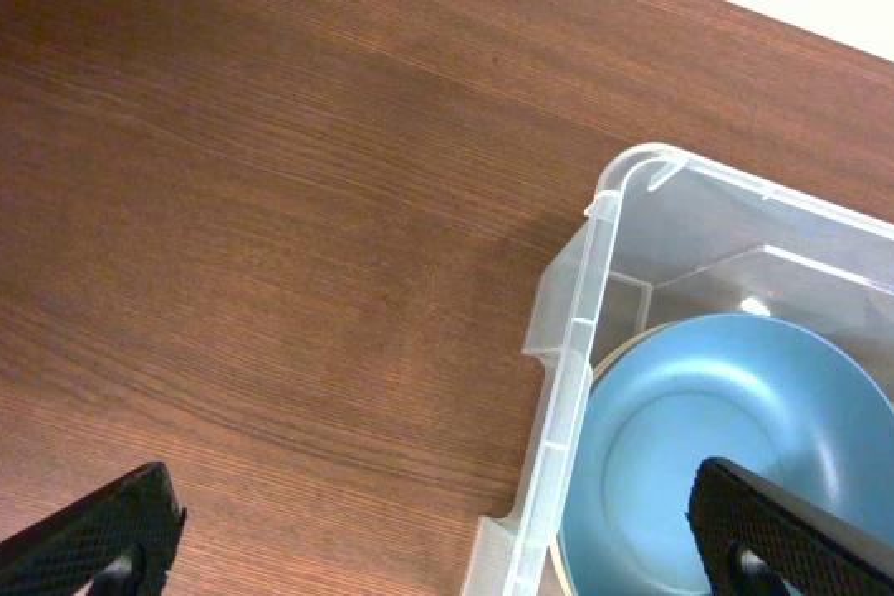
Q1. In the approach direction, what's the distance between the fingertips and the container at (701,240), in centimeters? Just the number.
A1. 20.4

Q2. Where is the container at (701,240) left-right relative to the gripper fingers, and how far, in centimeters?
A2. right 14.1

